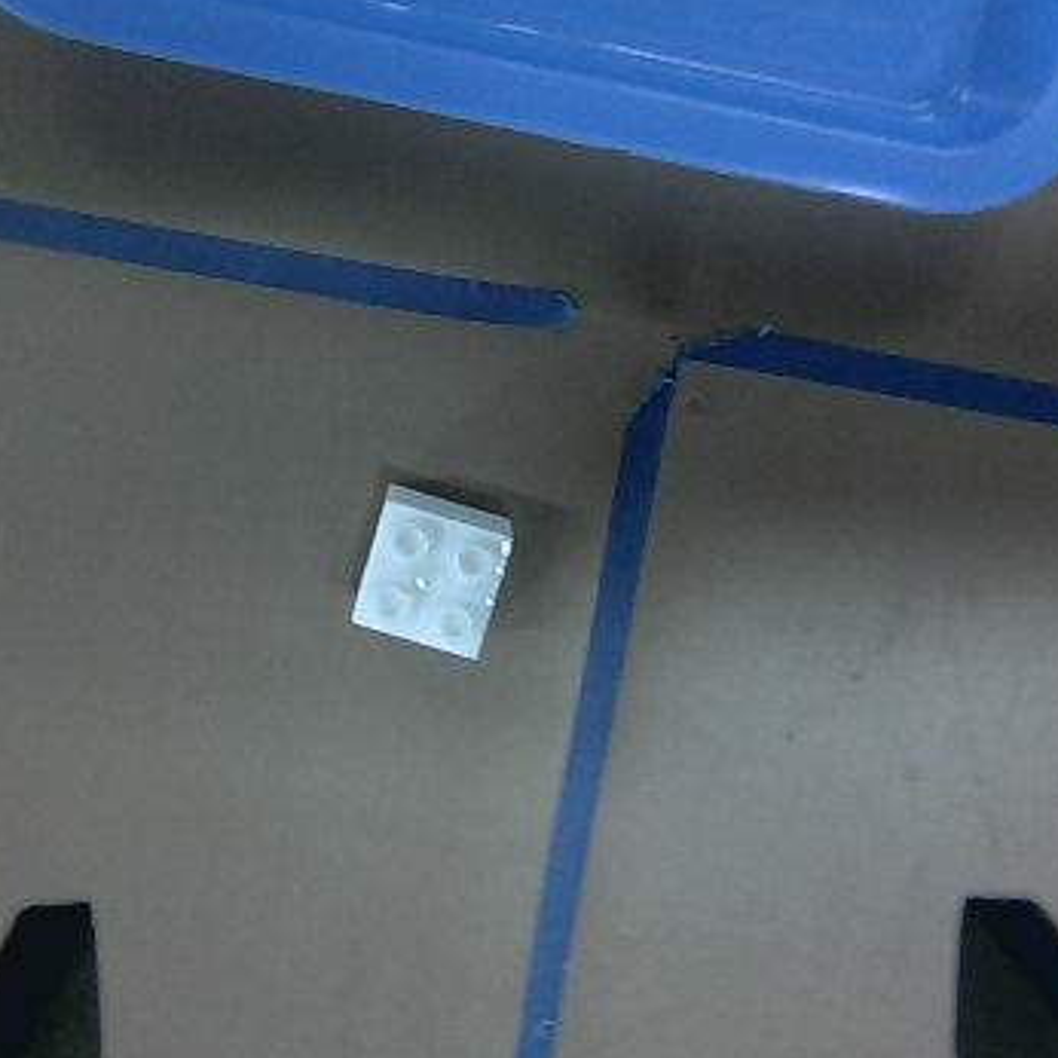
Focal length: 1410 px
Jaw opening for the block?
A. 3.3 cm B. 14.2 cm C. 1.6 cm D. 6.9 cm
Answer:
A
